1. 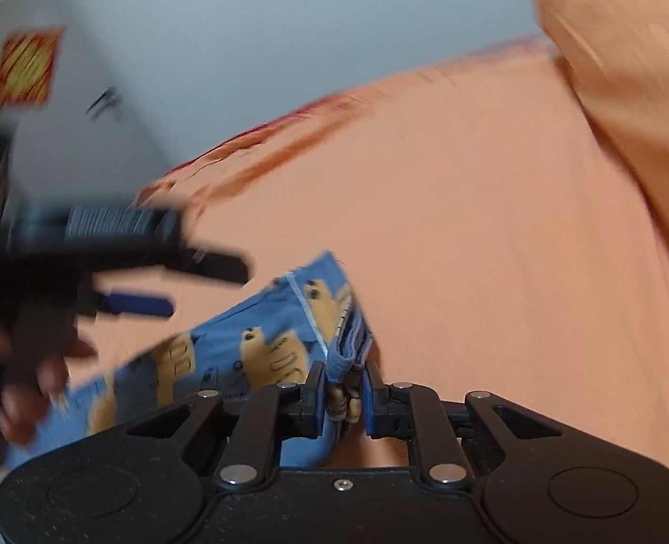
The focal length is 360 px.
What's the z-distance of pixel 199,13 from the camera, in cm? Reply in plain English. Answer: I'd estimate 120 cm.
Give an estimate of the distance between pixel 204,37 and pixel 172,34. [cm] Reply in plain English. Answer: ~18 cm
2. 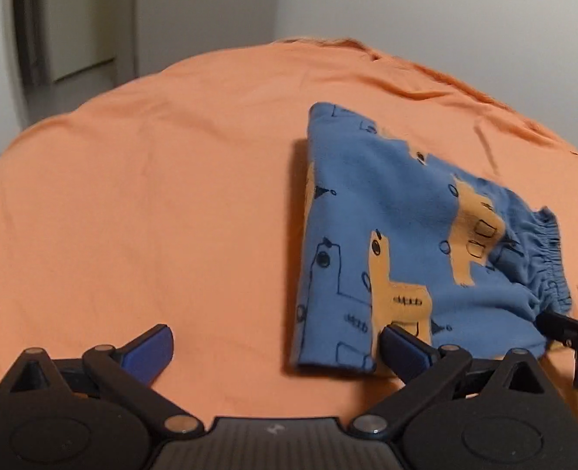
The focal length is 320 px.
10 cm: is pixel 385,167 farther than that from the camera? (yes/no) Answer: yes
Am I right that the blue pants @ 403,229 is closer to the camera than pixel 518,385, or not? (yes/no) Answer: no
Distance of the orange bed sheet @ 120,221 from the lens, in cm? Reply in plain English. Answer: Around 20 cm.
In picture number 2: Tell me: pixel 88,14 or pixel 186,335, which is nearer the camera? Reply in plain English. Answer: Pixel 186,335 is nearer.
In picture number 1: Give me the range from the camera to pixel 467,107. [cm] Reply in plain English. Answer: It's about 38 cm away.
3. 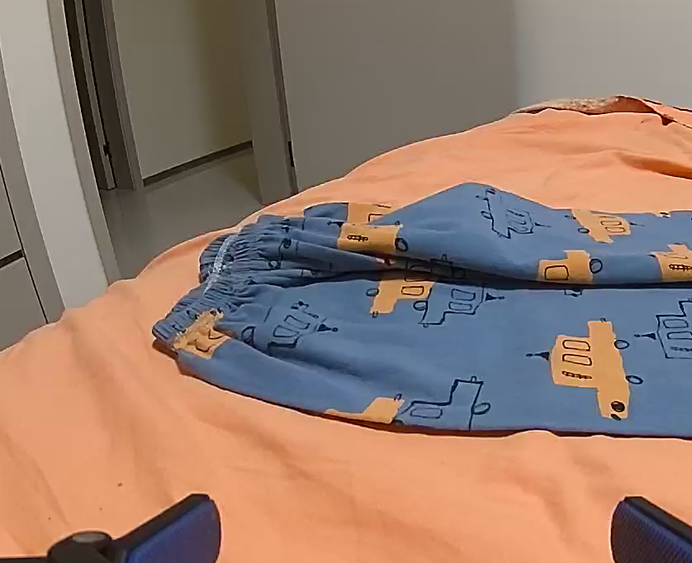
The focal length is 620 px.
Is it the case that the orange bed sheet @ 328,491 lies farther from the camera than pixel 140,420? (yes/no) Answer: no
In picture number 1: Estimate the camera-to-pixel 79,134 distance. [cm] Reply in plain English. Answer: Roughly 143 cm from the viewpoint.
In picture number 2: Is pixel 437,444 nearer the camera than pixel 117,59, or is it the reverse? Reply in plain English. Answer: Pixel 437,444.
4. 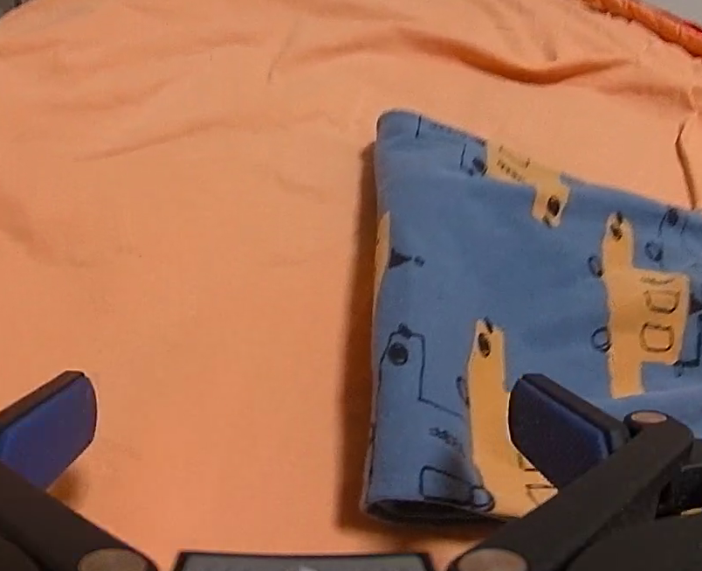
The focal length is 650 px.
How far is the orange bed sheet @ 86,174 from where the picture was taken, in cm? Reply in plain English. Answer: The camera is 28 cm from the orange bed sheet @ 86,174.
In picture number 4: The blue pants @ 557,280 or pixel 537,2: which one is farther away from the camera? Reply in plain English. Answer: The farther one is pixel 537,2.
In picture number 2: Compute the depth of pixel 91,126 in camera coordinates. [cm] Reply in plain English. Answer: Looks like 28 cm.
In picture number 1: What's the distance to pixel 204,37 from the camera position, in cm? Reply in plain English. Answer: About 128 cm from the camera.
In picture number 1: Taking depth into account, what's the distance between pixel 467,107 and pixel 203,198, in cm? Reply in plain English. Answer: roughly 36 cm
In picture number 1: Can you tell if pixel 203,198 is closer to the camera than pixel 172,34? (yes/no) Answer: yes
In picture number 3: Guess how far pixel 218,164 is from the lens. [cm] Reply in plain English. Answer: Maybe 335 cm.
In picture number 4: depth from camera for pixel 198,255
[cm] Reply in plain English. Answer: Pixel 198,255 sits about 26 cm away.
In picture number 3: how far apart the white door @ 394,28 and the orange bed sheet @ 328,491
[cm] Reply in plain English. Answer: About 203 cm.
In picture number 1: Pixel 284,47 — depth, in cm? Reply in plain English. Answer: Roughly 131 cm.
